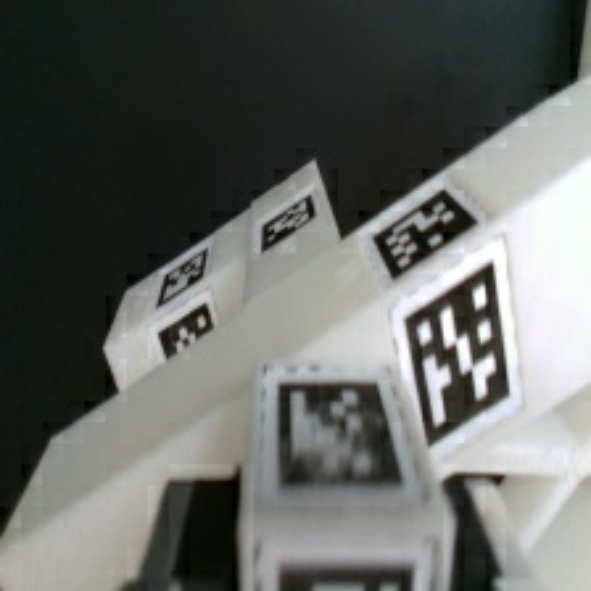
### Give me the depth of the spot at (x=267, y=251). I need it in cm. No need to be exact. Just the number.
13

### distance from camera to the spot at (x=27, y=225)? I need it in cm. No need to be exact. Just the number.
18

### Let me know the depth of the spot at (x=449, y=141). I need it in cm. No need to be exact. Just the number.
18

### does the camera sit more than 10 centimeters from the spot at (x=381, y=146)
Yes.

